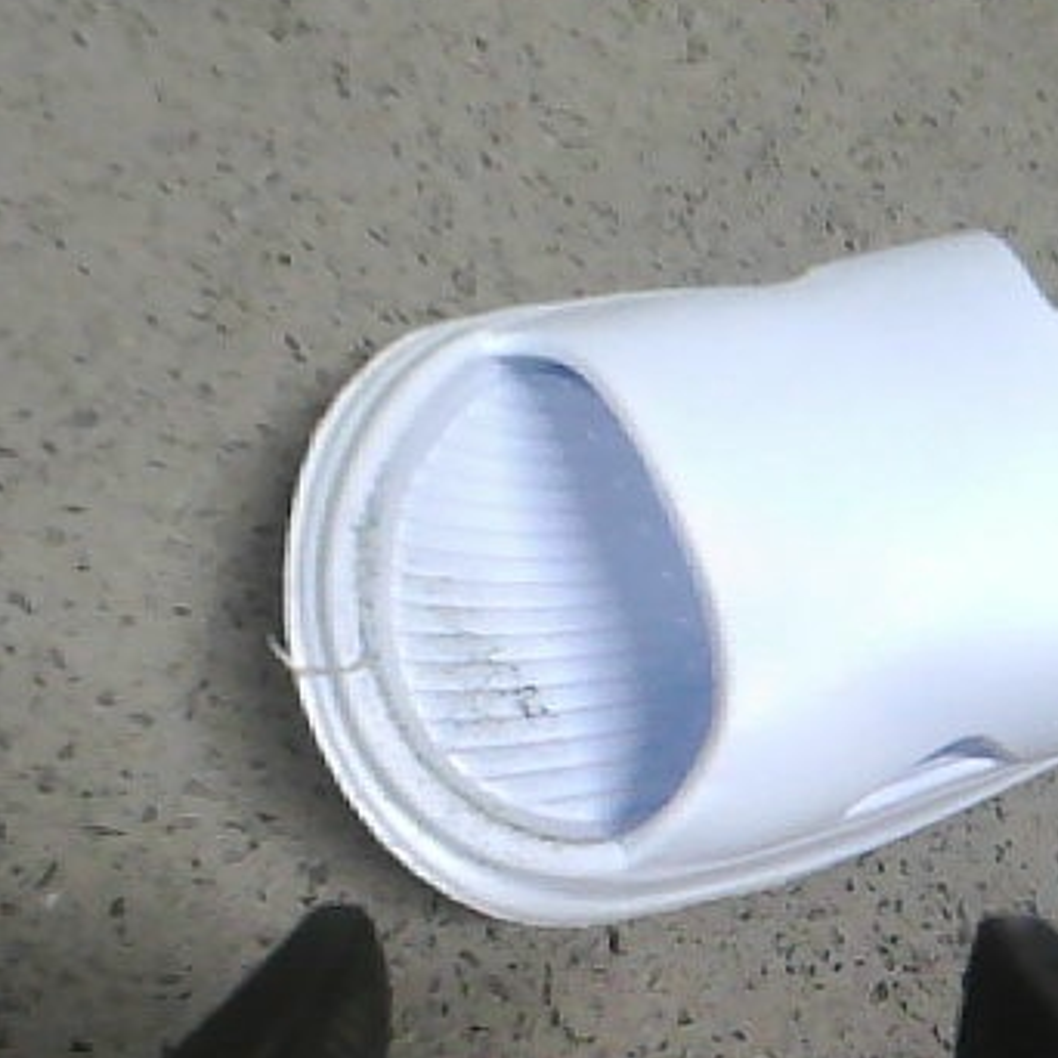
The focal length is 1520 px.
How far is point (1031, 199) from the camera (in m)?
0.356
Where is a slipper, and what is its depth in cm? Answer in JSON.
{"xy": [691, 592], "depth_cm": 21.0}
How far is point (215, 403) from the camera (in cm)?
22.7
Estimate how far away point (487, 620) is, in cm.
20.9
